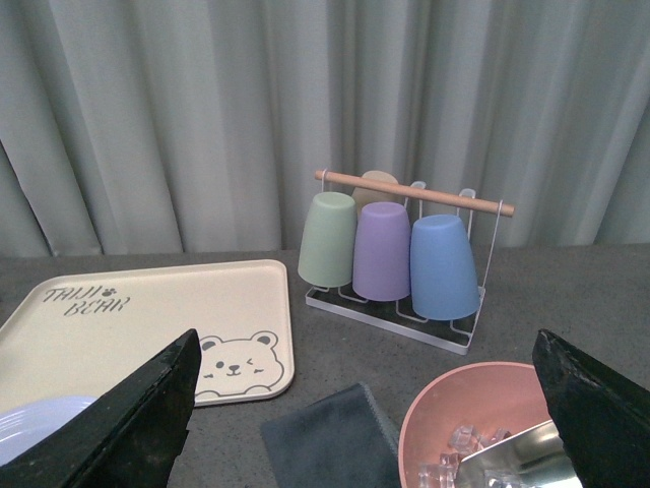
Pushing the plate near x=25, y=424 leftward: does that bring it nearer the image centre?

no

To centre the plate near x=25, y=424 by extending the frame, which side should I extend, right or left?

left

